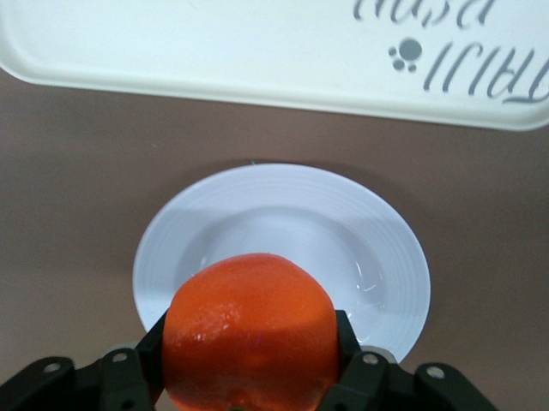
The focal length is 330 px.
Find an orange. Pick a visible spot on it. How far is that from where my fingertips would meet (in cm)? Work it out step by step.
Where the fingertips would meet: pixel (256, 334), depth ≈ 16.4 cm
Orange: pixel (249, 330), depth ≈ 11.6 cm
Forward = object depth − fingertip depth = 11.6 − 16.4 = -4.8 cm
Right of the fingertips ≈ 0.1 cm
Down from the fingertips ≈ -2.0 cm
Straight-line distance = √(forward² + right² + down²) = √((-4.8)² + 0.1² + (-2.0)²) = 5.2 cm
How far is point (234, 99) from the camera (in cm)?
22.2
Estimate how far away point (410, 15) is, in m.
0.197
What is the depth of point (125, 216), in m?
0.265
